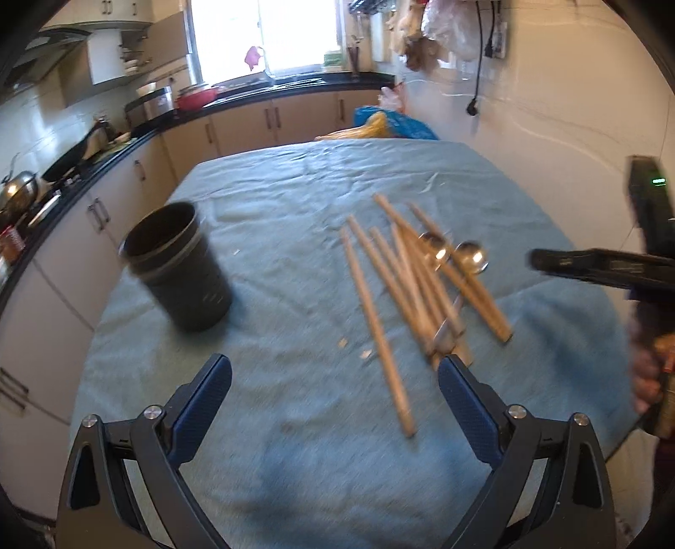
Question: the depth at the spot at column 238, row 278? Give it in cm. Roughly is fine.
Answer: about 28 centimeters

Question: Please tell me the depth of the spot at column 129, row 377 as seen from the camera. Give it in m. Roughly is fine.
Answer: about 0.19 meters

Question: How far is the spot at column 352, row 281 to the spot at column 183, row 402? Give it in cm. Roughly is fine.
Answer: about 21 centimeters

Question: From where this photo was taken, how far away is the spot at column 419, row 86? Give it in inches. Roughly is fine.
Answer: about 34 inches

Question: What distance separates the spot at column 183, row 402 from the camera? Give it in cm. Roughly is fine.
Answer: about 7 centimeters

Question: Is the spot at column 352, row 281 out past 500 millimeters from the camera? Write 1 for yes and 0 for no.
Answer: 0

